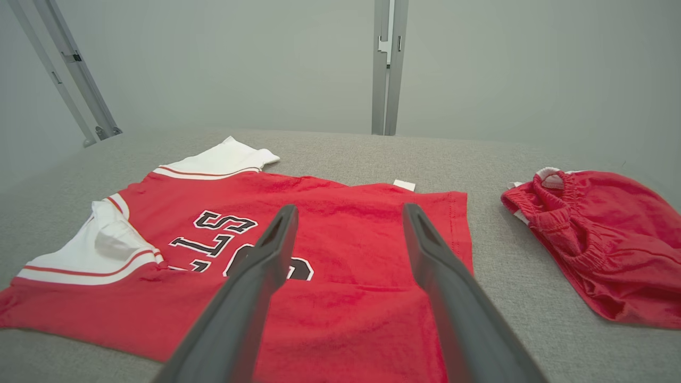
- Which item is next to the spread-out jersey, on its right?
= The crumpled red garment.
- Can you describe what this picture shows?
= A red and white sports jersey lies spread out on a grey surface beside a crumpled red garment, with two dark gripper fingers in the foreground.
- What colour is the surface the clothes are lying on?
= The surface is grey.
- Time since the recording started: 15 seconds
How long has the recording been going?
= 15 seconds.
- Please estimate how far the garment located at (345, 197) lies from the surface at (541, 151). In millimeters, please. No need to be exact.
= 359
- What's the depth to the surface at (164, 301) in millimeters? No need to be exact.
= 223
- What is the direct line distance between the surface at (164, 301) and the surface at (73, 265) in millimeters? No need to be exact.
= 119
